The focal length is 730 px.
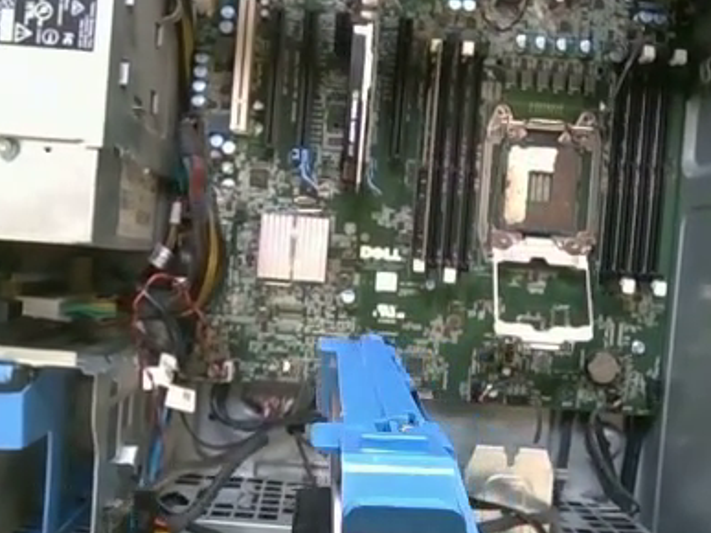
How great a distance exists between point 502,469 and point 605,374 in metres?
0.127

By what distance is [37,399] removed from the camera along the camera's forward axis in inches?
13.77

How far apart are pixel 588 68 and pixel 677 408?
22.8cm

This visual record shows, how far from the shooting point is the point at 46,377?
0.360m

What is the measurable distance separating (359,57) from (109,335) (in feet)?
0.691

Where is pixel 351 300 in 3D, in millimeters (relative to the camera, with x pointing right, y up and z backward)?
(-3, -22, -476)

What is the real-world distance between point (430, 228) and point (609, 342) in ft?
0.472

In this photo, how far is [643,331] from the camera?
0.494 metres

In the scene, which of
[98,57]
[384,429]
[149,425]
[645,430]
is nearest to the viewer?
[384,429]

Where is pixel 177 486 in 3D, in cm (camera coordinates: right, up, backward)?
(-11.0, -13.5, -43.9)

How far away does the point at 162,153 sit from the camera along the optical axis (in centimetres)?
43.8

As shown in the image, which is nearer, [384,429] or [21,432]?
[384,429]

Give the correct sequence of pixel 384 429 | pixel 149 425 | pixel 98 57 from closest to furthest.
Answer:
1. pixel 384 429
2. pixel 98 57
3. pixel 149 425

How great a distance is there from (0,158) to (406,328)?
0.877ft

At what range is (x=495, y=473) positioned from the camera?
401 mm

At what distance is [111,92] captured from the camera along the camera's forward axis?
335 mm

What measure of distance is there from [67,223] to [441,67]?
0.265 m

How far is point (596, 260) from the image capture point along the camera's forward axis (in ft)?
1.609

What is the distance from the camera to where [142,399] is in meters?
0.416

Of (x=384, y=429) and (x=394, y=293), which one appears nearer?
(x=384, y=429)

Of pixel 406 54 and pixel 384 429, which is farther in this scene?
pixel 406 54

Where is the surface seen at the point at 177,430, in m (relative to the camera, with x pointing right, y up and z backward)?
(-0.113, -0.104, -0.453)

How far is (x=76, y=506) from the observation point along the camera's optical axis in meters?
0.415
